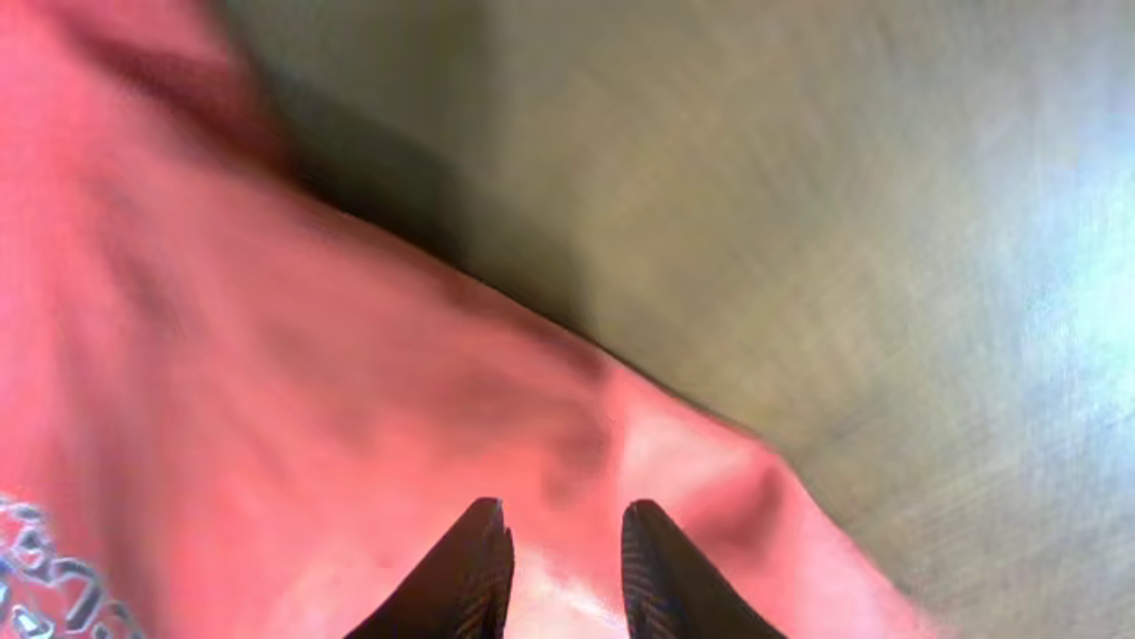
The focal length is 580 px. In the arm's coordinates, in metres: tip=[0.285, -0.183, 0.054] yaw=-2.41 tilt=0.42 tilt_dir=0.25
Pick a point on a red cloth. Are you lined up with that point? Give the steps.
Red cloth: pixel (277, 391)
Where the gripper would land: (650, 402)
Error right in the picture: about -0.128 m
Error up in the picture: about -0.014 m
Picture right, in the arm's axes = (cos(yaw), sin(yaw)) = (cos(-2.41), sin(-2.41)) = (-0.744, -0.668)
Picture up, in the arm's axes = (-sin(yaw), cos(yaw)) = (0.668, -0.744)
Move = error right * picture right + error up * picture up = -0.128 * (-0.744, -0.668) + (-0.014) * (0.668, -0.744) = (0.086, 0.096) m
Goal = tip + move = (0.285, -0.183) + (0.086, 0.096) = (0.371, -0.087) m
Distance to move = sqrt(0.086^2 + 0.096^2) = 0.129 m
Lined up (within 0.02 m)? 0.129 >= 0.02, so no
